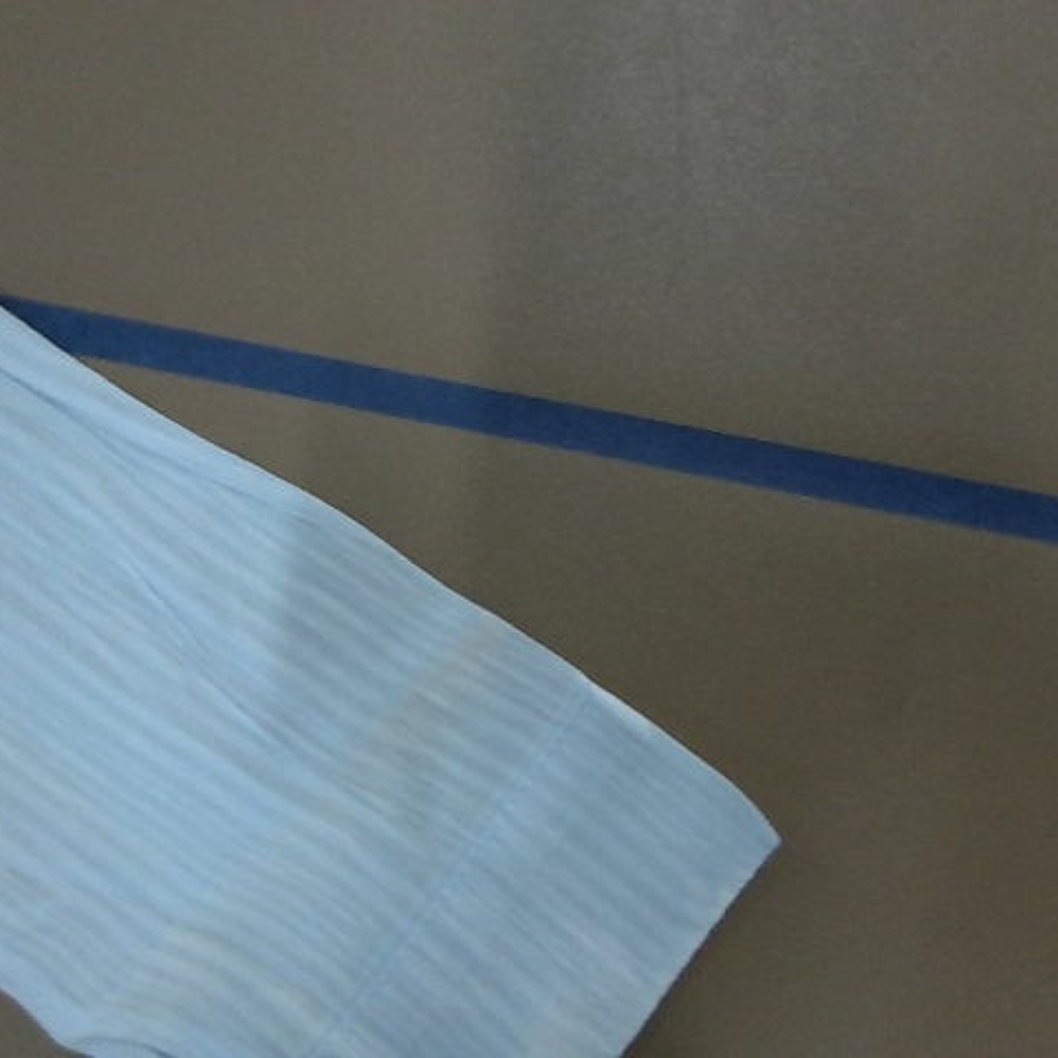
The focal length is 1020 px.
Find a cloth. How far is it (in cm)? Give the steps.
Position in the image: (225, 787)
Endpoints: (9, 990), (329, 507)
Size in pixels = √((329 - 9)² + (990 - 507)²) = 579 px
True size ≈ 11.9 cm
Distance = focal length · true size / size in pixels = 1020 · 11.9 / 579 = 21.0 cm
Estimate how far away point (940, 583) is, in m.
0.213
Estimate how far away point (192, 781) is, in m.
0.212
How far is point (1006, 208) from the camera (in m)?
0.219
